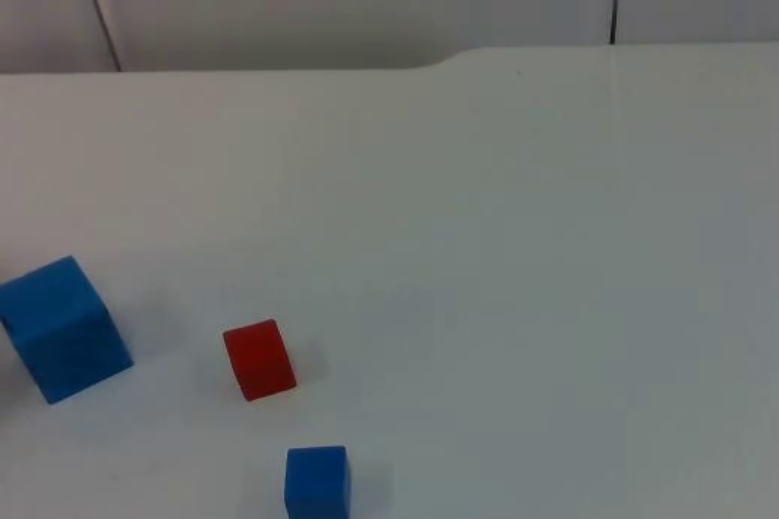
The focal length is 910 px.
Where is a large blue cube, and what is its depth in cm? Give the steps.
Pixel: (60, 327)
Opposite edges: (31, 271), (89, 386)
Apparent size = √((89 − 31)² + (386 − 271)²) = 129 px
Real size ≈ 6.9 cm
Distance from the camera = focal length × real size / apparent size = 910 × 6.9 / 129 = 48.7 cm
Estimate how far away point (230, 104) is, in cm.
68.9
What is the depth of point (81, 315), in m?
0.481
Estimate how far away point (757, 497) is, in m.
0.455
